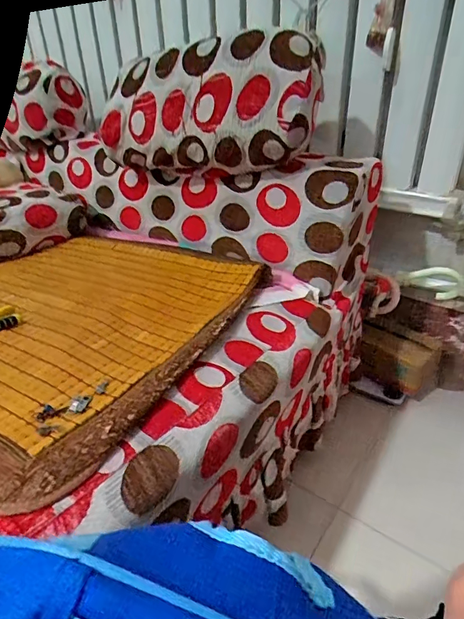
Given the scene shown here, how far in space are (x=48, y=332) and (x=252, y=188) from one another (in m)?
0.520

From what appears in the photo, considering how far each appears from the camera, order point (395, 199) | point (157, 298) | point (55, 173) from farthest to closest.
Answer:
point (55, 173) > point (395, 199) > point (157, 298)

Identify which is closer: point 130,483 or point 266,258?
point 130,483

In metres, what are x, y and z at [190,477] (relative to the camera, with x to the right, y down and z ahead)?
(-0.048, 0.196, 0.491)

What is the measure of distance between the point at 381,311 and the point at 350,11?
31.60 inches

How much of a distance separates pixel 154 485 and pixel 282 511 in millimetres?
388

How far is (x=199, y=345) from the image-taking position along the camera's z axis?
24.93 inches

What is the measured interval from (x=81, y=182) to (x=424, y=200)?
0.981 metres

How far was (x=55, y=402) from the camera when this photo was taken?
1.728ft

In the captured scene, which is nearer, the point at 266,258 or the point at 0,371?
the point at 0,371

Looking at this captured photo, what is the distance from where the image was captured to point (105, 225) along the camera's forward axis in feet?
4.019

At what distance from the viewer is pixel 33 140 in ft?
4.426

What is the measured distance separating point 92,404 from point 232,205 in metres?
0.581

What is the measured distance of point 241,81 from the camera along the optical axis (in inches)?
31.92

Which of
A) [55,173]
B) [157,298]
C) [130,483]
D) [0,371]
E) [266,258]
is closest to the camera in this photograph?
[130,483]

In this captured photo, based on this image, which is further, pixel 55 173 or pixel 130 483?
pixel 55 173

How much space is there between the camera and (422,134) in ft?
3.633

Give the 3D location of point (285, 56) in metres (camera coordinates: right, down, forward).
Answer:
(0.109, -0.513, 0.857)

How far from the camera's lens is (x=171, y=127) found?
899 millimetres

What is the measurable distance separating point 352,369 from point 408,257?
1.179ft

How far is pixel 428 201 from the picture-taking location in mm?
1048

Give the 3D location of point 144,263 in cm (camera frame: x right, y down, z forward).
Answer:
(-19.5, -10.2, 93.5)

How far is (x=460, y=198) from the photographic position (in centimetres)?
102.4
